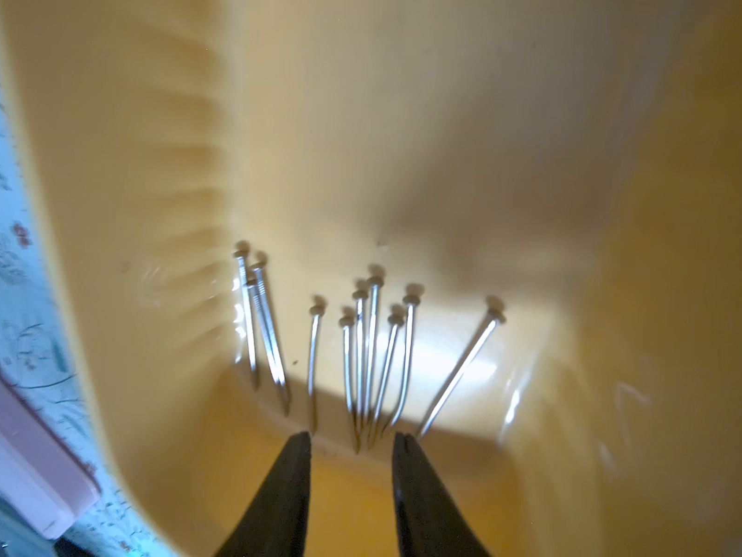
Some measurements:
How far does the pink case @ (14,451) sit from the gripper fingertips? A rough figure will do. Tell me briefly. It measures 35 cm.
